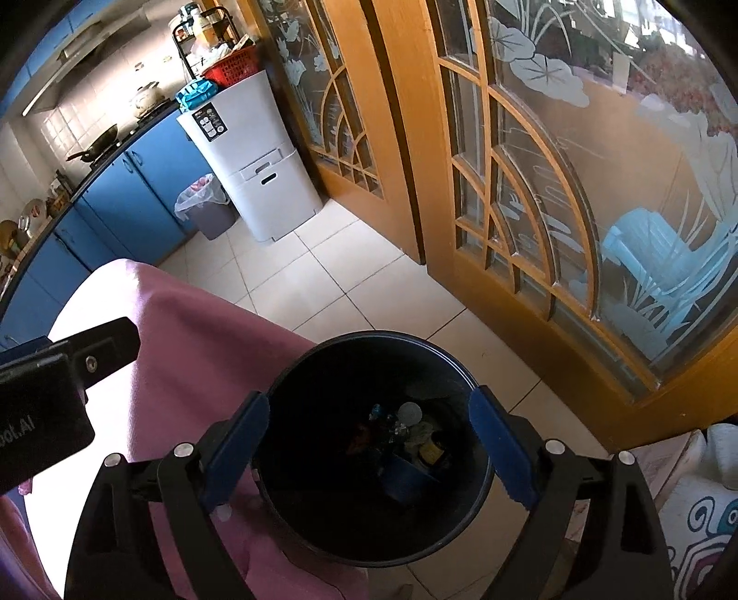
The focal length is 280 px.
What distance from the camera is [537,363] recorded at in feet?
1.95

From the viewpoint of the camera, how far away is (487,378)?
664mm

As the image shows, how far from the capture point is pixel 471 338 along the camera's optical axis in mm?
736

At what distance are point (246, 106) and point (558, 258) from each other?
1043 millimetres

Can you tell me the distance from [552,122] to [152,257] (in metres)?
1.97

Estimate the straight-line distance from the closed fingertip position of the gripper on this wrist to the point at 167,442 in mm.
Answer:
145

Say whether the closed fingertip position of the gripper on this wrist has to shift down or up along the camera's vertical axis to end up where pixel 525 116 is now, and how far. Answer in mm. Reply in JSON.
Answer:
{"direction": "up", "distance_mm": 298}

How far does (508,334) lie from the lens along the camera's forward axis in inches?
25.61

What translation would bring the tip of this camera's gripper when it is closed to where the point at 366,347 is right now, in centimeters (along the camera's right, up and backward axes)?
(-0.4, 0.2, -15.4)

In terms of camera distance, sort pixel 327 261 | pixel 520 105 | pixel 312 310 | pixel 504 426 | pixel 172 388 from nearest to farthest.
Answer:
pixel 504 426 → pixel 172 388 → pixel 520 105 → pixel 312 310 → pixel 327 261

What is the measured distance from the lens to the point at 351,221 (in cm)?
113.0

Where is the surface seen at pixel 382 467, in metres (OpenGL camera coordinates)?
(0.019, -0.226, -0.373)

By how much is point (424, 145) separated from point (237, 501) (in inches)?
24.79

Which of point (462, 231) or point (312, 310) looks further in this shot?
point (312, 310)

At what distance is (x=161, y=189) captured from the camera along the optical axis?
46.22 inches

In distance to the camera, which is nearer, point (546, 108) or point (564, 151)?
point (546, 108)

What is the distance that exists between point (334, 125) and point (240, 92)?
374 mm

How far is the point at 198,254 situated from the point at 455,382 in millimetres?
1569

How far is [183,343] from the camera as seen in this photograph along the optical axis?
0.734 feet

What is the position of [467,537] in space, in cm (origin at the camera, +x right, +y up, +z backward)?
(22.1, -50.4, -46.3)

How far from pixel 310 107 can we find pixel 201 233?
1.11 metres

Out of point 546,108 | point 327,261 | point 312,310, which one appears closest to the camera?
point 546,108

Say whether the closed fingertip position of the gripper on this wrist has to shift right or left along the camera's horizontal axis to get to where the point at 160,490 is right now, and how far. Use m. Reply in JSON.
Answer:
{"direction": "left", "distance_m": 0.055}

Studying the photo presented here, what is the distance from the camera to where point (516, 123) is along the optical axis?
291 mm

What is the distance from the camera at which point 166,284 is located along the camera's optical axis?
236 mm

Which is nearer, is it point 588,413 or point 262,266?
point 588,413

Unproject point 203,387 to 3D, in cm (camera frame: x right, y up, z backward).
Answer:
(-15.8, -7.1, -23.0)
